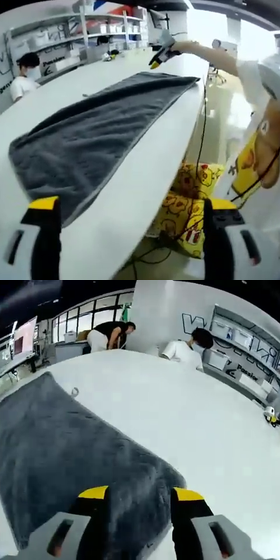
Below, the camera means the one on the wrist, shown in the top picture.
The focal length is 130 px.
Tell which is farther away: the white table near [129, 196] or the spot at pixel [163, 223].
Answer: spot at pixel [163, 223]
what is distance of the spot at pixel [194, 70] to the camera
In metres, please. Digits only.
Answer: 0.71
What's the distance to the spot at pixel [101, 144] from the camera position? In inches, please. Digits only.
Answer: 10
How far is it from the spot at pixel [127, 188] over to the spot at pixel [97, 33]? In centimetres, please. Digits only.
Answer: 381
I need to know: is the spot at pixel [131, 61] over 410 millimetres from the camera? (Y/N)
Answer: Y.
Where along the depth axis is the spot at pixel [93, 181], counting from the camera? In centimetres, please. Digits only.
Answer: 19
